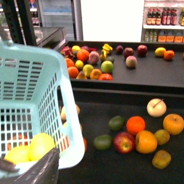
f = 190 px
Question: Not the length, the width: how wide is the red apple at 124,142 in meters?
Answer: 0.080 meters.

